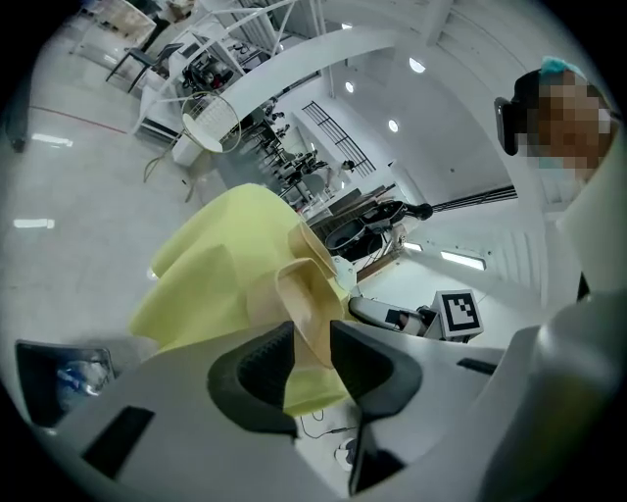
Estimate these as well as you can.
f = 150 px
The surface at column 266, row 136 nearer to the lens than the surface at column 304, row 251? Return a boolean. false
Length of the straight line joining the surface at column 286, row 246 and the surface at column 409, row 303? Estimated: 3.34 m.
Could you estimate how far the surface at column 409, row 303 is from the camera? It's roughly 2.68 m from the lens.
The surface at column 434, row 168 — depth? Estimated at 4.19 m.
Give the depth of the surface at column 342, row 207 relative to the camera. Roughly 2.70 m from the viewpoint.
What is the distance between the camera and the surface at column 417, row 148? It's roughly 4.28 m from the lens.
depth of the surface at column 286, row 246 The depth is 0.31 m.
